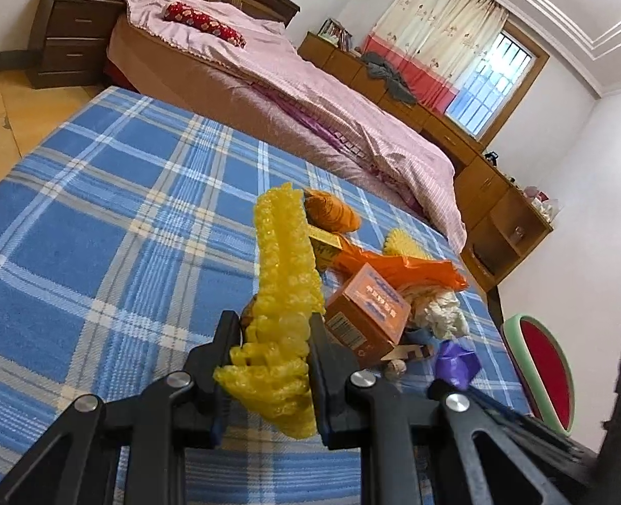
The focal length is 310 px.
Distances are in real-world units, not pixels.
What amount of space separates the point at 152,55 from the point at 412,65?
291.8 centimetres

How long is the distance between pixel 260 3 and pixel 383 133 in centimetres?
186.7

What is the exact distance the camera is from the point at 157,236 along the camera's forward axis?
176mm

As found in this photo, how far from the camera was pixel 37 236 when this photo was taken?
4.76 inches

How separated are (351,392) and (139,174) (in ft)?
0.687

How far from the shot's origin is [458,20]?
8.054 ft

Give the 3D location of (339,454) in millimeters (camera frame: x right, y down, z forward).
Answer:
(19, 108, 143)

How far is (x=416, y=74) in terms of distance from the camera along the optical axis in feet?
9.626

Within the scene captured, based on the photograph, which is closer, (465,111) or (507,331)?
(507,331)

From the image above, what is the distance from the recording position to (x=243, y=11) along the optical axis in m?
1.911

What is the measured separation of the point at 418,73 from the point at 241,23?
2.123m

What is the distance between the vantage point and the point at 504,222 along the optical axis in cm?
243.8

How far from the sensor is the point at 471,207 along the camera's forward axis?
9.145ft

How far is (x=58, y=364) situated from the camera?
0.094 m

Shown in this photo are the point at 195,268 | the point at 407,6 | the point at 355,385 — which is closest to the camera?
the point at 355,385

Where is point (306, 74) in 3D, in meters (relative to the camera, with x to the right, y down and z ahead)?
(-0.001, -0.969, 1.519)

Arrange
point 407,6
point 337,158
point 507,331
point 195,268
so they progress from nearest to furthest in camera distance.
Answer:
point 195,268 → point 507,331 → point 337,158 → point 407,6

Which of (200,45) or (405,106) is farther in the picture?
(405,106)

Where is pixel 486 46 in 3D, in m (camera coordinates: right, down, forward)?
(2.012, -2.180, 2.462)

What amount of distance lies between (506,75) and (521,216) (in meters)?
1.743

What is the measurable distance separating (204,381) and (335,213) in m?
0.232

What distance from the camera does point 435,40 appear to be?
2696 millimetres

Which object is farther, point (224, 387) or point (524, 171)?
point (524, 171)
